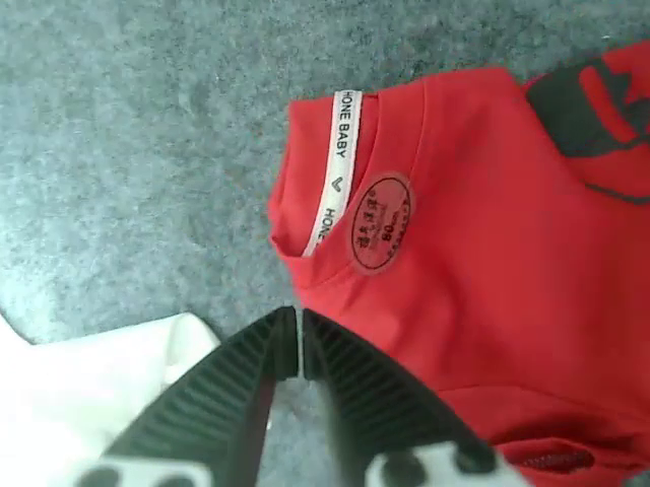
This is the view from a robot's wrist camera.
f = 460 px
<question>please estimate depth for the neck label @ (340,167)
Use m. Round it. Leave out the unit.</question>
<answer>0.17</answer>
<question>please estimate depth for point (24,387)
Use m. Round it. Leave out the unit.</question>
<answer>0.21</answer>
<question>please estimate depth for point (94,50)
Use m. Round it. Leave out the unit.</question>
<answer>0.20</answer>
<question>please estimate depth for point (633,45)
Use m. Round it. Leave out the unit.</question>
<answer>0.18</answer>
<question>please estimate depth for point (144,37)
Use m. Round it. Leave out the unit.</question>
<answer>0.19</answer>
